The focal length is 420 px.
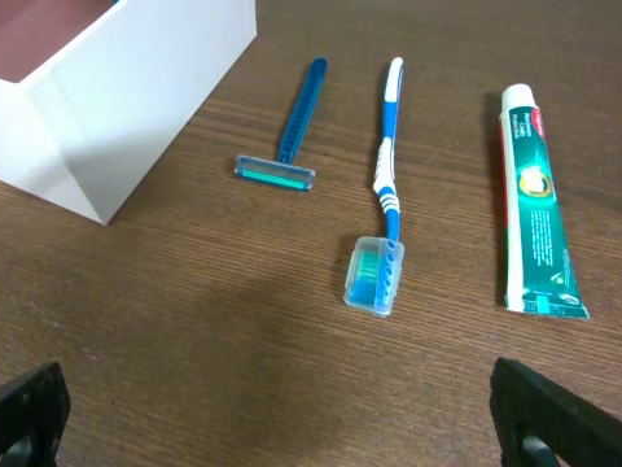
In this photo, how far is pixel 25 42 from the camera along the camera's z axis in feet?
0.98

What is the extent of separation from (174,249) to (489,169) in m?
0.18

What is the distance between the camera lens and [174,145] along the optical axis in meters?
0.25

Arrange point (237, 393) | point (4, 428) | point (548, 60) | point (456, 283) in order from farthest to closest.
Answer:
point (548, 60)
point (456, 283)
point (237, 393)
point (4, 428)

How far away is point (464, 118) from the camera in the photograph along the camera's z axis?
27.8 cm

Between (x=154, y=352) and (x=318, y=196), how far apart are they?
0.387 feet

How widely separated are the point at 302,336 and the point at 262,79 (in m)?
0.18

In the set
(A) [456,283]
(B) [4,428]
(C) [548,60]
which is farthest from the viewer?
(C) [548,60]

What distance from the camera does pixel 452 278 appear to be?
0.22 metres

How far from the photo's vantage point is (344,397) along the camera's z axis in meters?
0.18

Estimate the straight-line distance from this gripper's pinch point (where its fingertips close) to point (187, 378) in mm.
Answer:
101

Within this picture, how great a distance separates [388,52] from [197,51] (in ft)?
0.47

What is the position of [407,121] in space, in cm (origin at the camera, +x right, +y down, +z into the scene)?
(6.1, -7.1, 27.4)

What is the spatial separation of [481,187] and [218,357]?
172mm

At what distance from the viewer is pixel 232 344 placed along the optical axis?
19.0cm

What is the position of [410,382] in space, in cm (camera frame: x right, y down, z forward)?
(4.2, 6.4, 18.7)

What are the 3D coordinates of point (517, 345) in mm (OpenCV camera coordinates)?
(93, 51, 200)

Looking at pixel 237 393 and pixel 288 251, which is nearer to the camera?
pixel 237 393

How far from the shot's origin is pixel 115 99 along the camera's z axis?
0.633ft

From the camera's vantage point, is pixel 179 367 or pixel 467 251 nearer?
pixel 179 367

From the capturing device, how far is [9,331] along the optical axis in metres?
0.18

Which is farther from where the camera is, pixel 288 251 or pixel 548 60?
pixel 548 60

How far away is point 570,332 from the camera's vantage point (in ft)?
0.67

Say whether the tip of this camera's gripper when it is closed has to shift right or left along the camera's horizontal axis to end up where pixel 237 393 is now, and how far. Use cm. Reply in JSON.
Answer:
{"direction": "left", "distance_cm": 2.2}

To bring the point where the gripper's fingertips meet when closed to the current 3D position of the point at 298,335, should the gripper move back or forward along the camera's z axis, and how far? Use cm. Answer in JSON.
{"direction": "forward", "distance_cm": 10.0}

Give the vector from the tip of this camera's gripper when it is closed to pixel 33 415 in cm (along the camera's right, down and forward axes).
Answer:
(-4.5, 0.2, -1.7)

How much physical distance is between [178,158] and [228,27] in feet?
0.31
